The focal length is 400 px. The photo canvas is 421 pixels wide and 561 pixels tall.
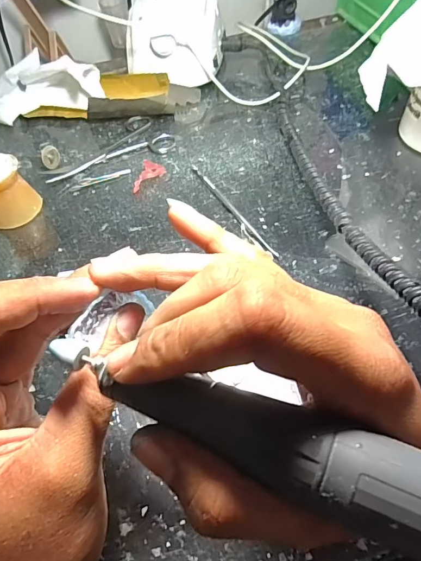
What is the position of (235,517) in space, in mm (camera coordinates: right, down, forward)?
(7, 64, 108)

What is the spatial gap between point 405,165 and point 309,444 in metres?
0.355

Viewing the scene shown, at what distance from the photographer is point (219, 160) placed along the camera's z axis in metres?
0.408

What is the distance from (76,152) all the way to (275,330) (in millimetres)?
389

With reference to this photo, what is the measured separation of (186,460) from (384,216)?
0.301 meters

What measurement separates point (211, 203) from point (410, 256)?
0.567 feet

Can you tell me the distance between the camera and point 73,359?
5.22 inches

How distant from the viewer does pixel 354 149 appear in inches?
16.04

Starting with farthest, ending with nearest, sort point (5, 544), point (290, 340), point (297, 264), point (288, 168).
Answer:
point (288, 168), point (297, 264), point (5, 544), point (290, 340)

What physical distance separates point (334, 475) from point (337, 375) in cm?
2.6

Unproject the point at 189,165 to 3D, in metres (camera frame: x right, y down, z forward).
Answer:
(-0.021, -0.114, 0.404)

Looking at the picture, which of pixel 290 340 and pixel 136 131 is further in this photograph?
pixel 136 131

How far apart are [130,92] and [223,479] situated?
0.458 meters

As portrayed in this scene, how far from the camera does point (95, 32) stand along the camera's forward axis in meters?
0.553

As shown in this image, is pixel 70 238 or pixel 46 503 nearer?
pixel 46 503

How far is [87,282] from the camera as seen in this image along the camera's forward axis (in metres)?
0.152

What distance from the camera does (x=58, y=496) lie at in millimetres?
131

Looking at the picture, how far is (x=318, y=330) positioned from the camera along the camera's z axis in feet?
0.342

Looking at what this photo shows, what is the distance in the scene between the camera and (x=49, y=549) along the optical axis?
0.131m

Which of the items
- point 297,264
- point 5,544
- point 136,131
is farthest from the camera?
point 136,131

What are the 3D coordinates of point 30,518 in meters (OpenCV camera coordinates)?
(-0.059, 0.078, 0.128)

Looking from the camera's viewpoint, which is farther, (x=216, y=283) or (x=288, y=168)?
(x=288, y=168)

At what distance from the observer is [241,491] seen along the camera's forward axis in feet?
0.365
